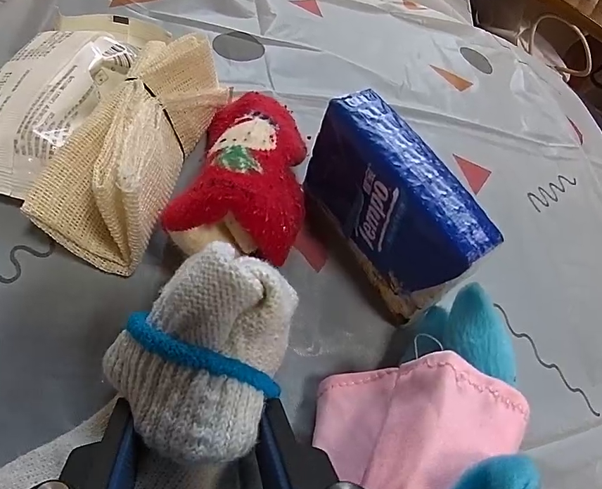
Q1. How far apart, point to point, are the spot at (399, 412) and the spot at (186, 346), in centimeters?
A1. ~6 centimeters

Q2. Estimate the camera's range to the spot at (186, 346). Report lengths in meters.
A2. ~0.10 meters

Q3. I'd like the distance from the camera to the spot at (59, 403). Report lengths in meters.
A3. ~0.12 meters

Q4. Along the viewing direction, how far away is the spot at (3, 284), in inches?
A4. ~5 inches

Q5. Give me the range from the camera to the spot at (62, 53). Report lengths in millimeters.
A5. ~159 millimeters

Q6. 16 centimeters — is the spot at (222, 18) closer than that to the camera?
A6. no

